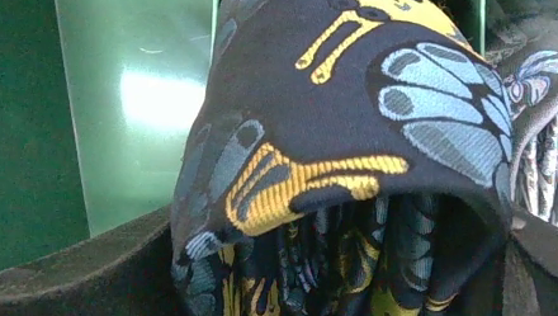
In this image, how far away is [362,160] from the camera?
0.08 meters

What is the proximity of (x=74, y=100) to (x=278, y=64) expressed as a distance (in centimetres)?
12.5

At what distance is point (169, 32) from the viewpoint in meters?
0.18

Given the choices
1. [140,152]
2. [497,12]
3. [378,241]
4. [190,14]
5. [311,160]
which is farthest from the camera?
[140,152]

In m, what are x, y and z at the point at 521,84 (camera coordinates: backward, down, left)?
(-0.121, -0.017, -0.057)

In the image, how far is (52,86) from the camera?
18.2 centimetres

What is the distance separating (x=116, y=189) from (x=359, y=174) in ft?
0.49

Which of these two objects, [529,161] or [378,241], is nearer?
[378,241]

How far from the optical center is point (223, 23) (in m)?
0.11

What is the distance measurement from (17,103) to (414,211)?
4.63 inches

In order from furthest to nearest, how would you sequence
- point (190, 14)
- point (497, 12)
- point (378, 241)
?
1. point (190, 14)
2. point (497, 12)
3. point (378, 241)

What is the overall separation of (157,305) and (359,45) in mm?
56

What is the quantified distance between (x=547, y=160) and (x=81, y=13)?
0.15 metres

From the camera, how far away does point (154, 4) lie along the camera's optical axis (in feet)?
0.59

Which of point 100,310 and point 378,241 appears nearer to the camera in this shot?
point 100,310

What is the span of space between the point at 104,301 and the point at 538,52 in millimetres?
106

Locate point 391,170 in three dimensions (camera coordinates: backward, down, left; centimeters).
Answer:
(-7.5, 0.2, -1.6)

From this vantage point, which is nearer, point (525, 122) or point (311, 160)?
point (311, 160)

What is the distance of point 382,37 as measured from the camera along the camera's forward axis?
8.9 centimetres

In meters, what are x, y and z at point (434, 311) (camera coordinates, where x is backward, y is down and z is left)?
(-0.108, 0.031, -0.031)

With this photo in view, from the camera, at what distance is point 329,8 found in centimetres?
9.5

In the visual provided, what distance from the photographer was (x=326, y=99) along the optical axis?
8.3 centimetres

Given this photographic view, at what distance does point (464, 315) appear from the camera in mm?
111
